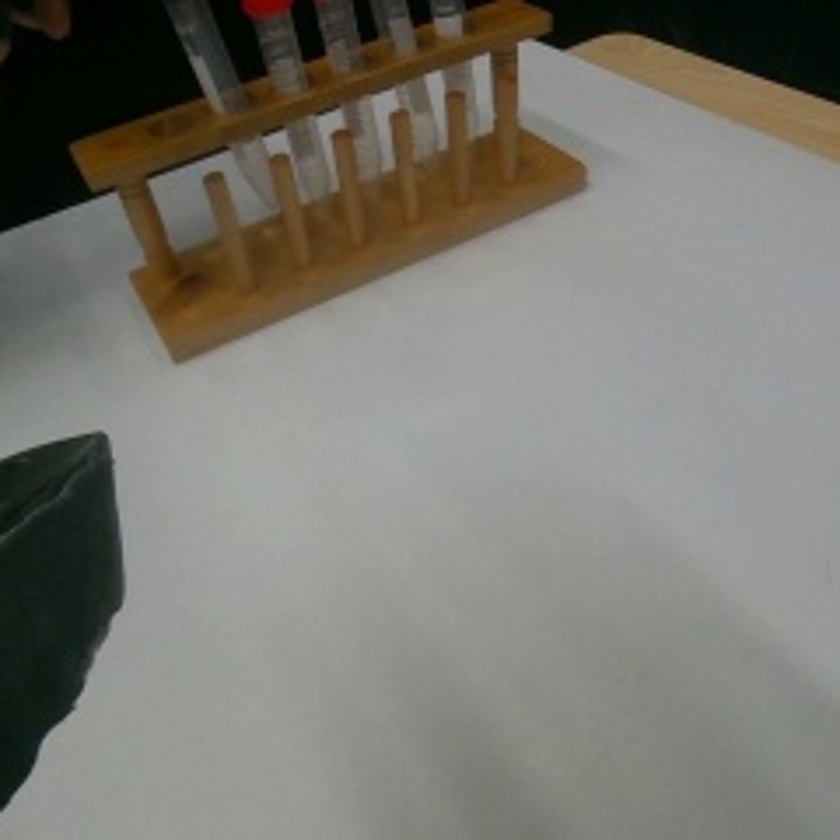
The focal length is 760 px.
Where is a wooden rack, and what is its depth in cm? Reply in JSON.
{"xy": [215, 288], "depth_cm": 36.7}
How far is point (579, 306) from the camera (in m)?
0.352
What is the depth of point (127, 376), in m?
0.352
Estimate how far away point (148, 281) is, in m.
0.376
